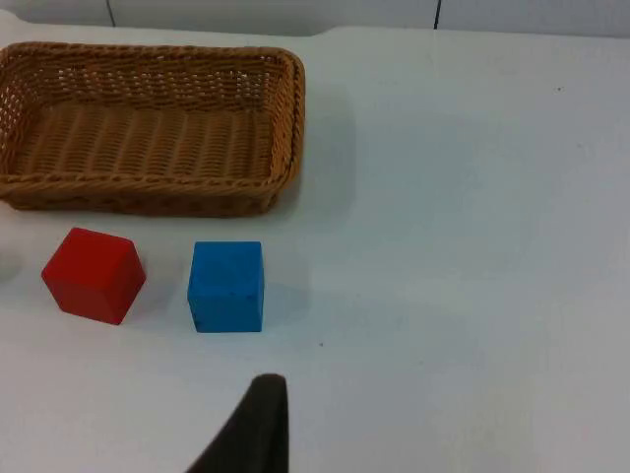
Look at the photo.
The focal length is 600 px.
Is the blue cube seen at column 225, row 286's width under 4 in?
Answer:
Yes.
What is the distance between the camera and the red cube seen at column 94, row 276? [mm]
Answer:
It's about 426 mm away.
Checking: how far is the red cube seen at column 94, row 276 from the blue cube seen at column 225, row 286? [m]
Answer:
0.094 m or so.
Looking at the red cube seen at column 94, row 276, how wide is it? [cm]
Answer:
Approximately 7.0 cm.
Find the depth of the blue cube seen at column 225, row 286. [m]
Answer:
It's about 0.417 m away.
